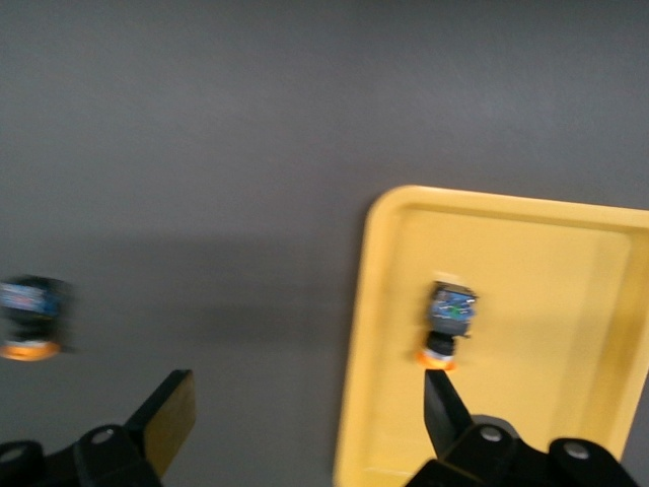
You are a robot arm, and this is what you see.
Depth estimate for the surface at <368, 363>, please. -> It's roughly 0.38 metres from the lens.
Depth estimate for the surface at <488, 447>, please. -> It's roughly 0.10 metres from the lens.
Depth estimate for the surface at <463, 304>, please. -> It's roughly 0.34 metres from the lens.
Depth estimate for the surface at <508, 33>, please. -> It's roughly 0.32 metres from the lens.
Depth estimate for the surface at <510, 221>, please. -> It's roughly 0.35 metres from the lens.
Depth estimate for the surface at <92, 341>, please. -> It's roughly 0.41 metres from the lens.
